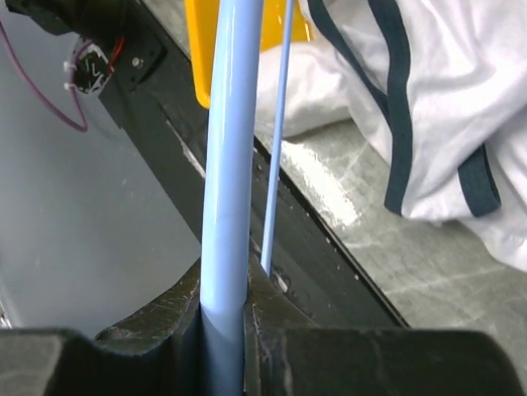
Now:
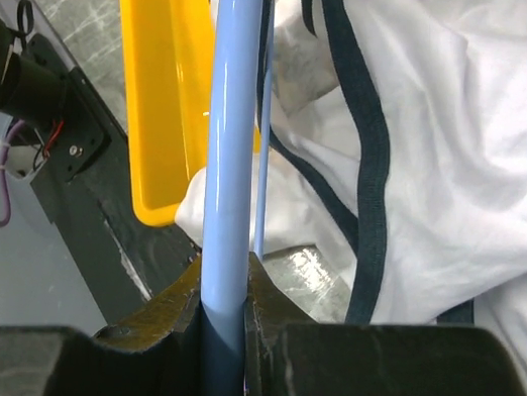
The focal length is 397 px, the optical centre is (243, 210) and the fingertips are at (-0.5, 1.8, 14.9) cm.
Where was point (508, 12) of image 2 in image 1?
out of view
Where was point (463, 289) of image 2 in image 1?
[478, 140]
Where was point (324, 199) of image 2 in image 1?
[355, 65]
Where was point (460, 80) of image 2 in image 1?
out of view
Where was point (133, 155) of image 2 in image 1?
[193, 45]
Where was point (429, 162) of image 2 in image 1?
[437, 41]
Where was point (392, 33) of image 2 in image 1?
out of view
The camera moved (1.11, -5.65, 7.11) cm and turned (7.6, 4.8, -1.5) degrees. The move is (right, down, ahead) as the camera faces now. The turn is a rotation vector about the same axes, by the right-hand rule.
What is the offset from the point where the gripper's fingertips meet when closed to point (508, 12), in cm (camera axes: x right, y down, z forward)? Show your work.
Match in image 1: out of view, so can't triangulate
Depth by eye: about 19.1 cm
Right of the camera: about 12.9 cm
Down from the camera: about -9.7 cm
From the fingertips = (right, down, depth) - fingertips = (12.9, -9.7, 19.1) - (-0.5, 1.8, 14.9) = (13.4, -11.5, 4.2) cm
Between the fingers? no
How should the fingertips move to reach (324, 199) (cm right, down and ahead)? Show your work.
Match in image 1: (355, 65)
Lens distortion: small
Corrected for the turn = (355, 65) rotated by (-7.6, -4.8, 1.5) degrees = (319, 127)
Disparity in y = 127 - 199 = -72 px
Pixels from centre = 127 - 210 = -83 px
Depth = (focal length * move down - pixels from centre * move ahead) / disparity = (397 * (-5.65) - (-83) * 7.11) / (-72) = (-2243.05 - (-590.13)) / (-72) = -1652.92 / (-72) = 23.0 cm
Right of the camera = (x - centre x) * depth / focal length = (324 - 243) * 23.0 / 397 = 4.7 cm
Down from the camera = (y - centre y) * depth / focal length = (199 - 210) * 23.0 / 397 = -0.6 cm
From the fingertips = (right, down, depth) - fingertips = (4.7, -0.6, 23.0) - (-0.5, 1.8, 14.9) = (5.2, -2.4, 8.1) cm
Between the fingers? no
